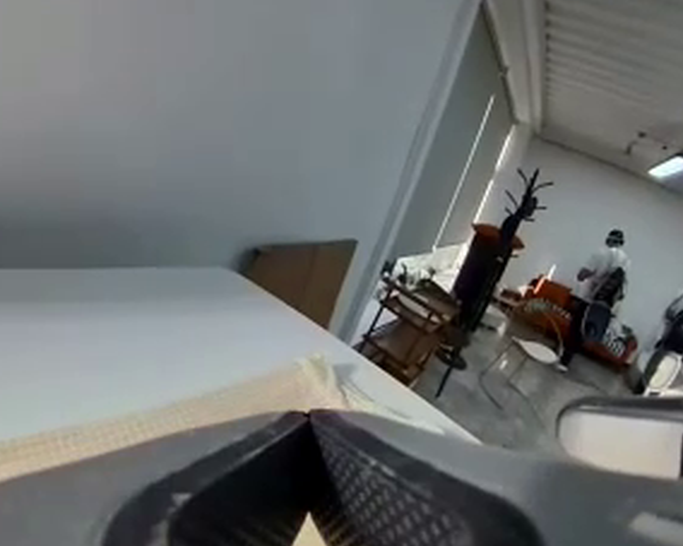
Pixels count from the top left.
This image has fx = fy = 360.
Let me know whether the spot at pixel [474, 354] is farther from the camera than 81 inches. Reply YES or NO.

YES.

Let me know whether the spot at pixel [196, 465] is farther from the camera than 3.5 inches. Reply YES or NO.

NO.

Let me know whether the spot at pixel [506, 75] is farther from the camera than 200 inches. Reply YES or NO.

NO.

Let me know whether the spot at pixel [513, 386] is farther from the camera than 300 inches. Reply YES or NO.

NO.

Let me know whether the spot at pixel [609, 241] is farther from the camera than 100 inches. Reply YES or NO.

YES.

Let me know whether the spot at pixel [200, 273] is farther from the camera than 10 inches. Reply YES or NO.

YES.

